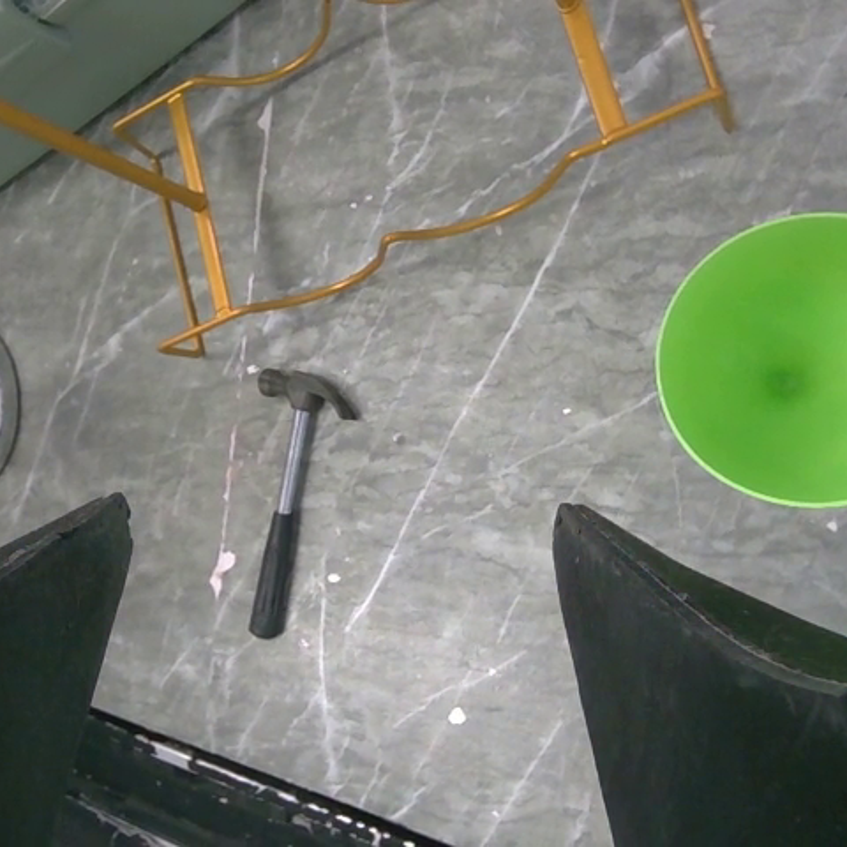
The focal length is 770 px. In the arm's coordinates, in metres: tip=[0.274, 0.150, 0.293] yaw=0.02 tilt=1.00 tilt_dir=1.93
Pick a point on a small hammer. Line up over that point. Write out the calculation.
Small hammer: at (299, 387)
Where the gripper would land: (607, 479)
Error right in the image ≈ -0.176 m
Error up in the image ≈ 0.054 m
Image right, in the arm's axes = (cos(yaw), sin(yaw)) = (cos(0.02), sin(0.02)) = (1.000, 0.020)
Image up, in the arm's axes = (-sin(yaw), cos(yaw)) = (-0.020, 1.000)
Move = error right × image right + error up × image up = -0.176 × (1.000, 0.020) + 0.054 × (-0.020, 1.000) = (-0.177, 0.050) m
Target = tip + move = (0.274, 0.150) + (-0.177, 0.050) = (0.097, 0.200) m
Length of the move = √((-0.177)² + 0.050²) = 0.184 m
Lined up before the move (within 0.02 m)? 0.184 ≥ 0.02, so no
